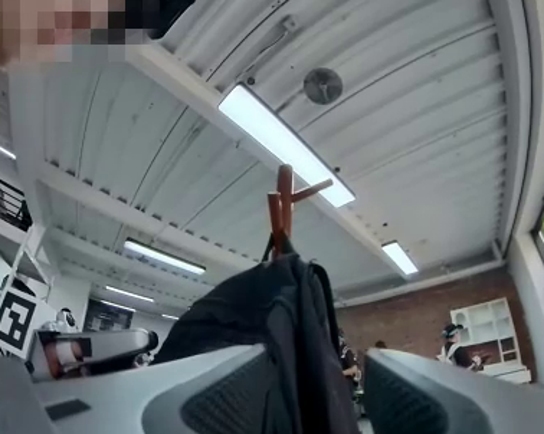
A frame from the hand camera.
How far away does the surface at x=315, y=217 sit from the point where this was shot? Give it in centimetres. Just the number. 260.7
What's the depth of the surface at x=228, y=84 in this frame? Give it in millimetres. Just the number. 1446
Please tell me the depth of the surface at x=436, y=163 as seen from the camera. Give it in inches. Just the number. 65.9
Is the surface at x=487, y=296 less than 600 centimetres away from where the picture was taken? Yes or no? yes
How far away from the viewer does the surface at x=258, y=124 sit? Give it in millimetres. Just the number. 1271
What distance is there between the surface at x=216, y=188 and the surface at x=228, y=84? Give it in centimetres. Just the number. 116.8
